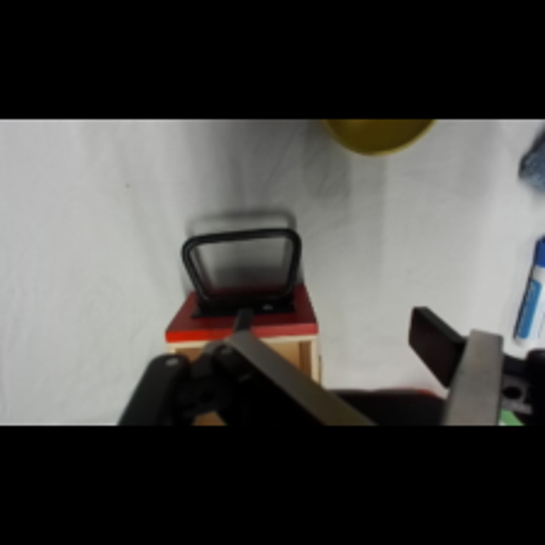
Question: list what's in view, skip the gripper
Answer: Red-fronted wooden drawer or box with black handle, yellow round object, blue and white marker, grey-blue item at right edge, bits of red and green at the bottom

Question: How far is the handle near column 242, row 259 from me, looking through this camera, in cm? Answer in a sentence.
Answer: Looking through the camera, the handle near column 242, row 259 is about 29.5 cm away.

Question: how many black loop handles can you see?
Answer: One

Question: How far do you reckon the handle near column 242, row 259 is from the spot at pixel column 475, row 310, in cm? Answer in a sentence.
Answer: The actual distance between the handle near column 242, row 259 and the spot at pixel column 475, row 310 is close to 26.3 cm.

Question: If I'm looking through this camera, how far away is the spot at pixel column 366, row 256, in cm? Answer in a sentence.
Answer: In camera coordinates, the spot at pixel column 366, row 256 has a depth of 29.8 cm.

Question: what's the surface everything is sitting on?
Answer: White cloth-like surface

